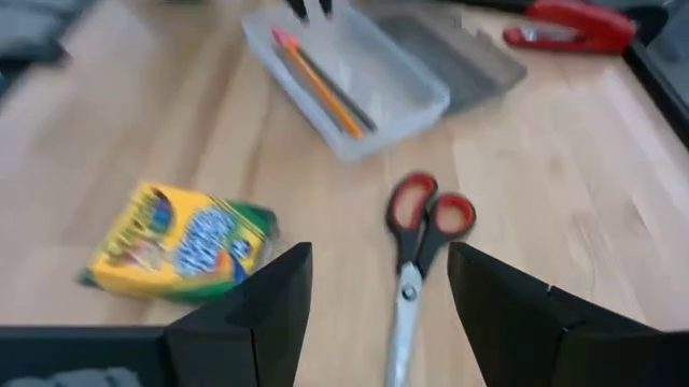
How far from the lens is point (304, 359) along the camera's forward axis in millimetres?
224

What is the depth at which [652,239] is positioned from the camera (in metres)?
0.327

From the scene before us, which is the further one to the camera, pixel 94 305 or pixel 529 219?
pixel 529 219

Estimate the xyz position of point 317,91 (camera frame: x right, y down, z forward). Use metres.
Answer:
(-0.030, -0.108, 0.364)

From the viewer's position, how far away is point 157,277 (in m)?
0.212

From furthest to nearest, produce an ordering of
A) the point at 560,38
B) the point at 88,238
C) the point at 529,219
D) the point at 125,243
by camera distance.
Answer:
the point at 560,38, the point at 529,219, the point at 88,238, the point at 125,243

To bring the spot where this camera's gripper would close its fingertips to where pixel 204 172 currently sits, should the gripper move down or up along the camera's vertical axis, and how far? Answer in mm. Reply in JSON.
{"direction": "up", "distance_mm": 38}

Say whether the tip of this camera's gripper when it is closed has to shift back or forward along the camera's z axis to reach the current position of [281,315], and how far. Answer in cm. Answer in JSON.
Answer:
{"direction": "back", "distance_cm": 3.6}

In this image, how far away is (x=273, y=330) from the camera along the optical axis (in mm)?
68

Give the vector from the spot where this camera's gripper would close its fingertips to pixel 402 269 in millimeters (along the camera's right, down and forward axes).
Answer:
(32, 38, 156)

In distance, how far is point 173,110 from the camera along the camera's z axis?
1.079 feet

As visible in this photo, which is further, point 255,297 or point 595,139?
point 595,139

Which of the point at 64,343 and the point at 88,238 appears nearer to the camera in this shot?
the point at 64,343

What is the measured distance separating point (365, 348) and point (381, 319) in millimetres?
23

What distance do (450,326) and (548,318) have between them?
0.679 ft

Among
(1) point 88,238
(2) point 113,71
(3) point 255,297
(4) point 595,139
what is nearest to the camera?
(3) point 255,297

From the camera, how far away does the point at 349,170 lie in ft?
1.047

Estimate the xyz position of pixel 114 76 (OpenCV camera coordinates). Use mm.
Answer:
(-229, -118, 342)

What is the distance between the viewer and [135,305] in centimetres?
22.7

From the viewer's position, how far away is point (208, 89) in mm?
351

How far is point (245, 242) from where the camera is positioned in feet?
0.775

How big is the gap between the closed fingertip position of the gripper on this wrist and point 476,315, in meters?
0.033

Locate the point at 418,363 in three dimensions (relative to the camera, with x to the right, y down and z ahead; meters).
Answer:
(0.049, 0.114, 0.233)

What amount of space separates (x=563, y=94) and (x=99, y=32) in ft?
1.824

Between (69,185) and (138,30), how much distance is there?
216 millimetres

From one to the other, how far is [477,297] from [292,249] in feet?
0.166

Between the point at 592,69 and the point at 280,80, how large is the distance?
442 mm
